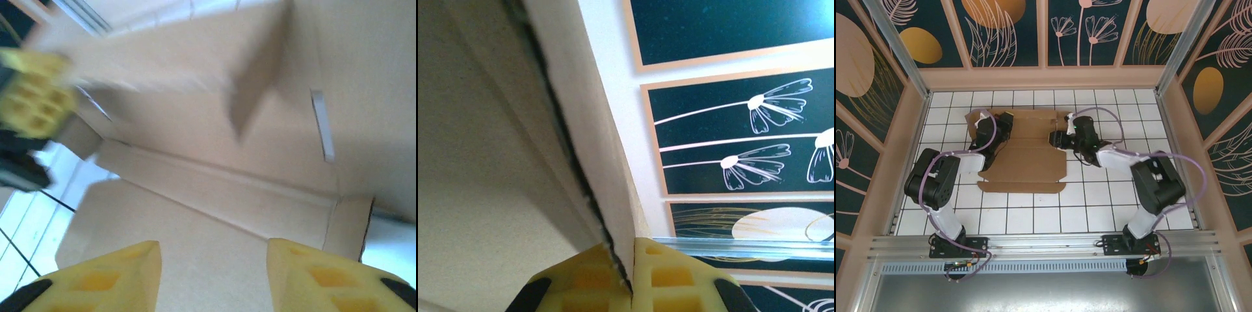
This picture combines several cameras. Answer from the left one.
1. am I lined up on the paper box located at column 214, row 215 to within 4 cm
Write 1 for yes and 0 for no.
0
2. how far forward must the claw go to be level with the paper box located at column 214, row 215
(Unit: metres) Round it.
0.13 m.
